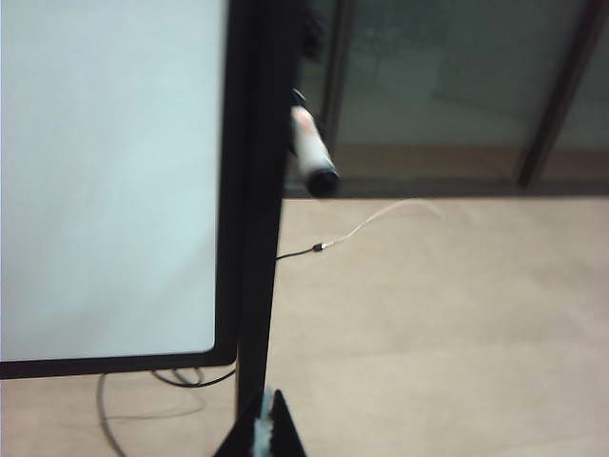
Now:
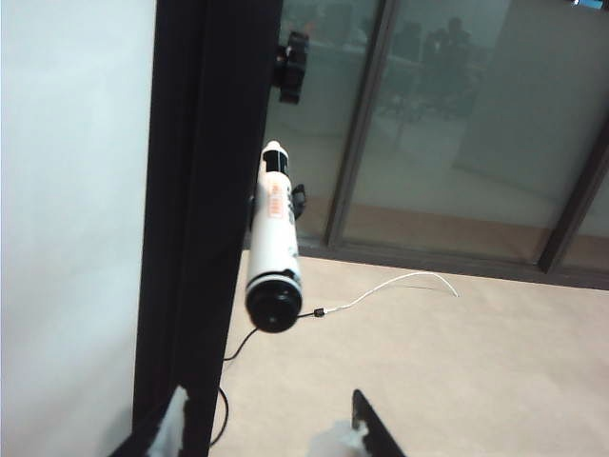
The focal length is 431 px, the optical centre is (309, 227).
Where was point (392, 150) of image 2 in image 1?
[371, 85]
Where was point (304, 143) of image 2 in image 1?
hidden
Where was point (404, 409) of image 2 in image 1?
[404, 320]
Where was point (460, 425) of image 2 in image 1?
[454, 328]
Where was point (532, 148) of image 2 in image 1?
[505, 68]
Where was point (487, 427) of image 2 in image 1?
[478, 327]
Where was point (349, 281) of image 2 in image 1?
[343, 216]
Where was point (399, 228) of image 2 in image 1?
[384, 162]
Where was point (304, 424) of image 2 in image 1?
[317, 342]
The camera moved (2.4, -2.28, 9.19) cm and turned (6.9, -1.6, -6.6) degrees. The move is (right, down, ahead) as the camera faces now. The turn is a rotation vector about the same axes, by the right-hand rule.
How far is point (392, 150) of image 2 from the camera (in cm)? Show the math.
Match in image 1: (371, 85)
Lens distortion: small
Corrected for the turn = (371, 85) rotated by (-6.9, 1.6, 6.6) degrees = (394, 148)
Shift in x = 394 - 392 = 2 px, too small to triangulate
Depth by eye ~ 170.5 cm
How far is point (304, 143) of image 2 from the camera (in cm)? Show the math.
Match in image 1: hidden, so can't triangulate
Depth by eye ~ 167.4 cm
